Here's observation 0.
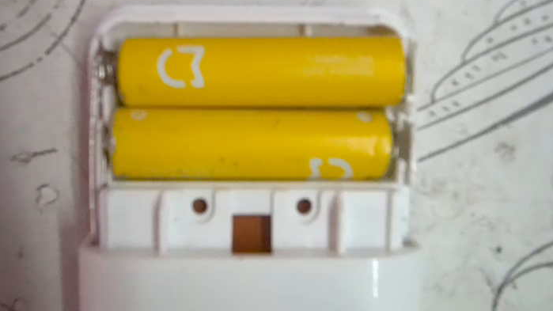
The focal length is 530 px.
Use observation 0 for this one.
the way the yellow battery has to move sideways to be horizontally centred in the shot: right.
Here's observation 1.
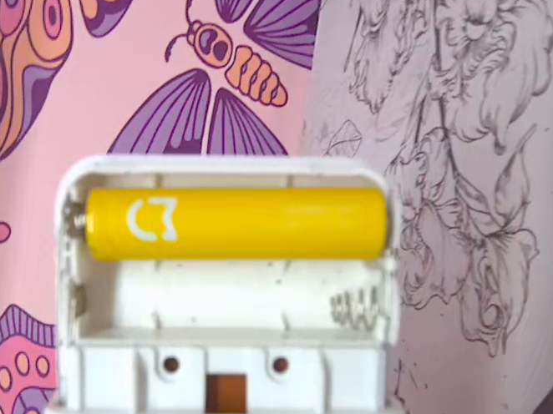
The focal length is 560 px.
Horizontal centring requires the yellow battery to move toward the right.
